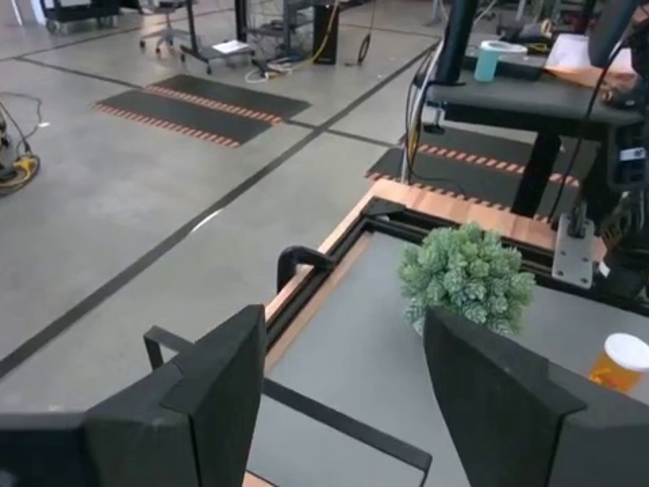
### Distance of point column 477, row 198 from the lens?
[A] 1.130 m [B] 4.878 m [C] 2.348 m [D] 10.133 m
[C]

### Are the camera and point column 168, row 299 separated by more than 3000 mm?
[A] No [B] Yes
[A]

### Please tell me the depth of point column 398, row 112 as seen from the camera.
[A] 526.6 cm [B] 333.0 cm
[B]

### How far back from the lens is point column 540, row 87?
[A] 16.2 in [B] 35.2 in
[B]

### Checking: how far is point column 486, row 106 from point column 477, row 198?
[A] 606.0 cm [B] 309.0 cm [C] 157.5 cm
[C]

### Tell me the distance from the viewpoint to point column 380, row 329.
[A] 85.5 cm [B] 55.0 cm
[B]

